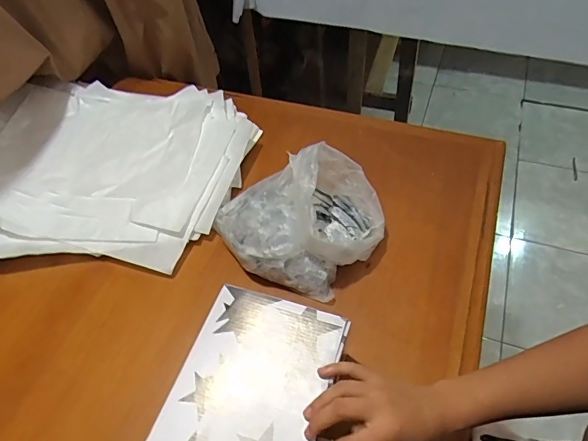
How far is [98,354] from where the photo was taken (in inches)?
22.82

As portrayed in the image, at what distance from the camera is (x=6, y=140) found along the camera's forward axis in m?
0.753

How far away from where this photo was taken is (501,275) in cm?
135.7

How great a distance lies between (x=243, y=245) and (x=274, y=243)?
5.3 centimetres

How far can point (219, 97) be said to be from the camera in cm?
80.7

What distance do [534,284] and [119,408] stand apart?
4.088 feet

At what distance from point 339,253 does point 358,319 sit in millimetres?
89

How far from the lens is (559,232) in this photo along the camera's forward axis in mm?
1428

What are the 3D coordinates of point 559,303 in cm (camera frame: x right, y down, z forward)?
(79.9, 25.1, 129.8)

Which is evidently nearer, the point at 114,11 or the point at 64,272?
the point at 64,272

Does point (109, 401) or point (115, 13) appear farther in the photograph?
point (115, 13)

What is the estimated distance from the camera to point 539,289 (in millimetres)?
1329

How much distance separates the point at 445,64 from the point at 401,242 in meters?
1.504

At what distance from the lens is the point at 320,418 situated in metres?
0.390

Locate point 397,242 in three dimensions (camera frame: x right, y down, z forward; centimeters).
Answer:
(15.1, 3.2, 63.3)

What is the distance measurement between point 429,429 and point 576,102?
74.44 inches

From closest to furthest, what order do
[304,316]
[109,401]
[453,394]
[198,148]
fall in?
1. [453,394]
2. [304,316]
3. [109,401]
4. [198,148]

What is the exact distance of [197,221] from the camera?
0.655m

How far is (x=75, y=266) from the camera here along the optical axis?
63.2cm

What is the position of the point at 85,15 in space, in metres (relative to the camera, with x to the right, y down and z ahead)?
(-0.365, -0.360, 0.777)

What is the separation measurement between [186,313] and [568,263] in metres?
1.270

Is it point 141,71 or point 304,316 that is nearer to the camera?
point 304,316

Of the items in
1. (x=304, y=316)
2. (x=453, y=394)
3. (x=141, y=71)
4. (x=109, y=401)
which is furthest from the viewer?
(x=141, y=71)
